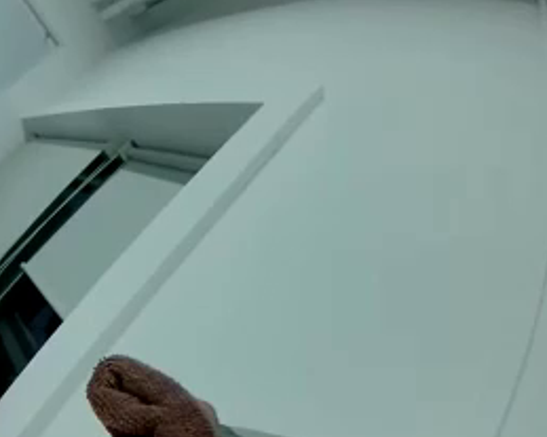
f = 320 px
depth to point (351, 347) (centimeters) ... 34
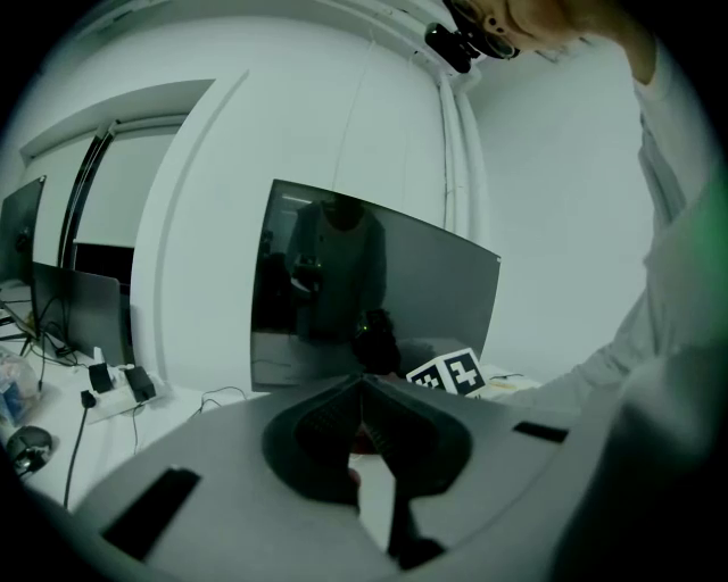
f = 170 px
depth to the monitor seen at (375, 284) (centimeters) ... 31
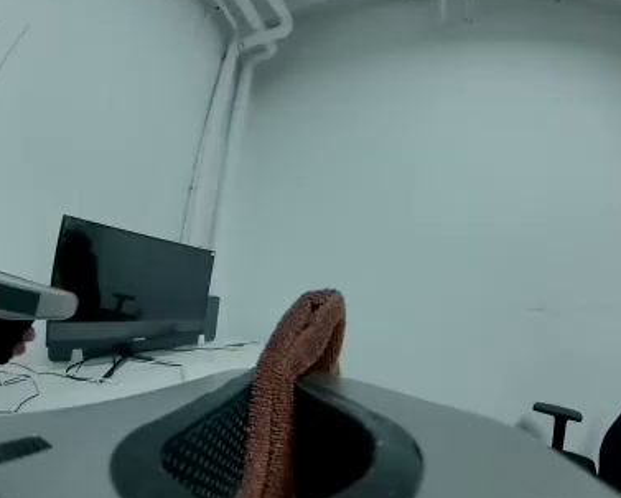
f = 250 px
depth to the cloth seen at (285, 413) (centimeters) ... 8
